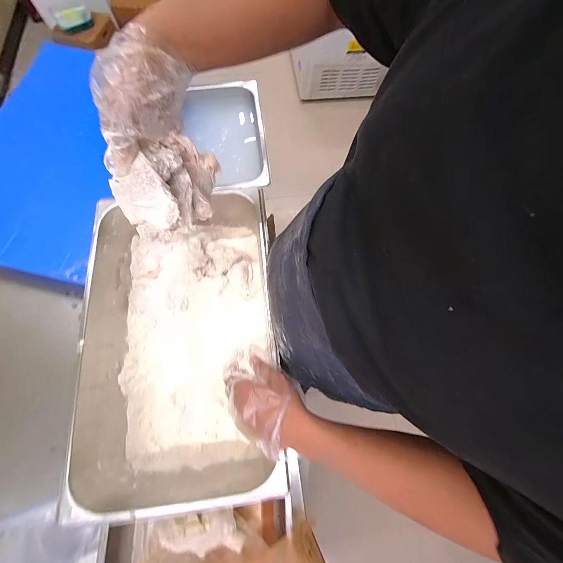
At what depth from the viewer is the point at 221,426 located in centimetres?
49.9

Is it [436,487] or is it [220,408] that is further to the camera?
[220,408]

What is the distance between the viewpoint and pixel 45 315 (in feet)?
1.93

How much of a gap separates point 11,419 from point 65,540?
0.25 meters

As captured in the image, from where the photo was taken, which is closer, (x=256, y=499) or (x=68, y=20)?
(x=256, y=499)

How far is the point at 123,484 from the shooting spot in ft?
1.39

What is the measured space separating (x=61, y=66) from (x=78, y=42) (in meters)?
1.28

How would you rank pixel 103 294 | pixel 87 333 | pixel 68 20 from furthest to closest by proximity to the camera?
pixel 68 20 > pixel 103 294 > pixel 87 333

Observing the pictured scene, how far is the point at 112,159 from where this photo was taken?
0.965 feet

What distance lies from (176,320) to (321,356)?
1.205ft

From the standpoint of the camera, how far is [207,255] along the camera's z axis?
556mm

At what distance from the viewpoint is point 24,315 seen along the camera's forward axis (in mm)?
580

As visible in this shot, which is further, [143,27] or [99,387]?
[99,387]

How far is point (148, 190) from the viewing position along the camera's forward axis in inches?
12.79

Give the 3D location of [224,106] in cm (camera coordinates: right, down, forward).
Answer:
(-14.8, -45.4, 66.2)

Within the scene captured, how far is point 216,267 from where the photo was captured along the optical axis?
549 mm

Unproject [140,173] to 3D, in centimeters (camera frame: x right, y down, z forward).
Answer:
(-17.3, -13.2, 31.3)

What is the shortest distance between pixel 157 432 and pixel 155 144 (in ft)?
1.67

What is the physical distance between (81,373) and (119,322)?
11.4 centimetres

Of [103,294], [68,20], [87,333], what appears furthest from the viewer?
[68,20]

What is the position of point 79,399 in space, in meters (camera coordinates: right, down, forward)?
(-0.318, 0.185, 0.401)

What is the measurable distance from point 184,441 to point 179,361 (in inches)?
5.90

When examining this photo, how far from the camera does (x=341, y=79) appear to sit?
1768 millimetres
